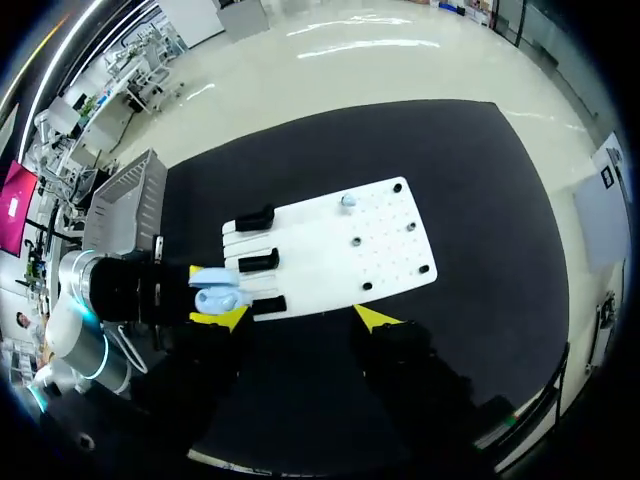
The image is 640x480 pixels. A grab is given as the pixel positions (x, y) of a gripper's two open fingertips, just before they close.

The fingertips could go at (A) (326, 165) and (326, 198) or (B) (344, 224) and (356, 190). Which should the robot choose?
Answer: B

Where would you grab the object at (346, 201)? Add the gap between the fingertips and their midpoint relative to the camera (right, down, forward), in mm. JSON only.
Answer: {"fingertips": [[335, 206], [362, 206]], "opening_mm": 37, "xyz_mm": [56, -38, 287]}

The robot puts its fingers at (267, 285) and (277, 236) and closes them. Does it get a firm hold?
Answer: Yes

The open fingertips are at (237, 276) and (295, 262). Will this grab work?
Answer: Yes

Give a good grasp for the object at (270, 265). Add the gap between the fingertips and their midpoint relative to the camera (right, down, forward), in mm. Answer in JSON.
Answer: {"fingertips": [[261, 249], [266, 278]], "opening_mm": 42, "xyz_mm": [-61, 42, 288]}

